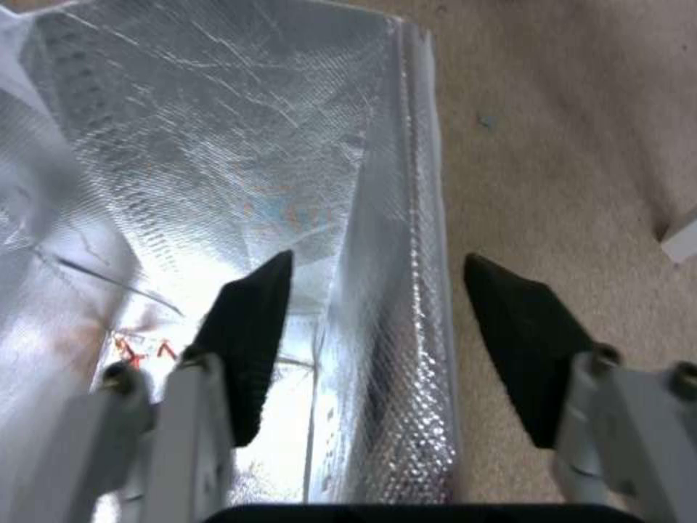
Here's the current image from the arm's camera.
the spot at column 541, row 120 camera distance = 53.4 centimetres.
distance from camera to the spot at column 581, row 200 = 48.4 centimetres.
Distance (the spot at column 675, row 44, the spot at column 489, row 59) = 43.6 centimetres.
distance from the spot at column 518, row 464 to the spot at column 581, row 200 = 30.8 centimetres.
which farther the spot at column 518, row 464 vs the spot at column 488, row 32 = The spot at column 488, row 32.
less depth (the spot at column 489, row 59 vs the spot at column 675, row 44) = The spot at column 489, row 59.
